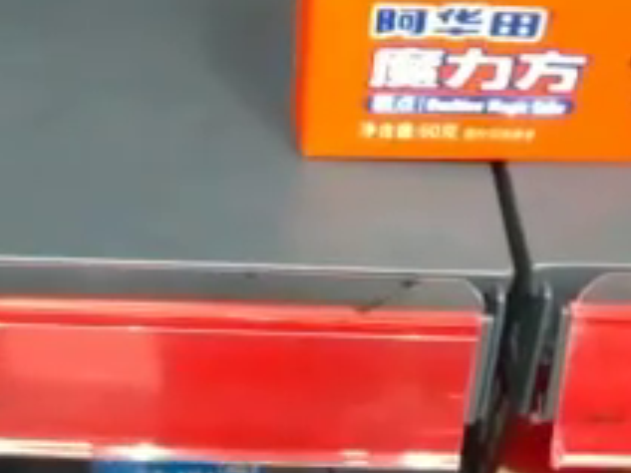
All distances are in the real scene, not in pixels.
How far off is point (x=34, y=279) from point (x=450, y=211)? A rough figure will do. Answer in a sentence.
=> Measured in 3D, the distance from point (x=450, y=211) to point (x=34, y=279) is 0.10 metres.
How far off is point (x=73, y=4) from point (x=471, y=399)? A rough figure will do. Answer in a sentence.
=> Measured in 3D, the distance from point (x=471, y=399) to point (x=73, y=4) is 0.17 metres.
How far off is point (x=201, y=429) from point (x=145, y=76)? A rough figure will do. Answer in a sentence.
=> Measured in 3D, the distance from point (x=145, y=76) to point (x=201, y=429) is 0.10 metres.
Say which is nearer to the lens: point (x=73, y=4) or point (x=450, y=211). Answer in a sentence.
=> Between point (x=73, y=4) and point (x=450, y=211), the lens is nearest to point (x=450, y=211).
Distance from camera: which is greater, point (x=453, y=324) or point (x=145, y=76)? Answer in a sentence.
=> In terms of distance to the camera, between point (x=453, y=324) and point (x=145, y=76) the larger belongs to point (x=145, y=76).
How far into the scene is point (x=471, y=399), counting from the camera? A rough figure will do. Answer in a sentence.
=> Point (x=471, y=399) sits 0.23 metres from the camera.
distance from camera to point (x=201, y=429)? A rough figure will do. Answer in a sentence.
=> Point (x=201, y=429) is at a depth of 0.23 metres.
